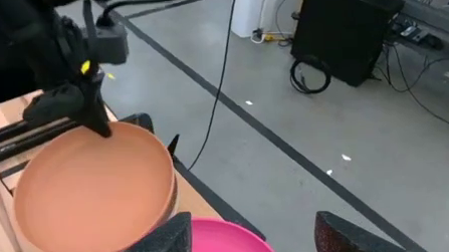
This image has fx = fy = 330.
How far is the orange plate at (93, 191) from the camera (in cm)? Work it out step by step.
Real size: about 19.4 cm
Edge pixels: (38, 247), (152, 134)
Apparent size = sqrt((152 - 38)^2 + (247 - 134)^2) = 161 px
Depth = focal length * real size / apparent size = 330 * 19.4 / 161 = 39.8 cm
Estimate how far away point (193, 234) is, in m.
0.390
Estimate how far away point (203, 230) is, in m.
0.391
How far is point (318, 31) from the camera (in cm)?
238.9
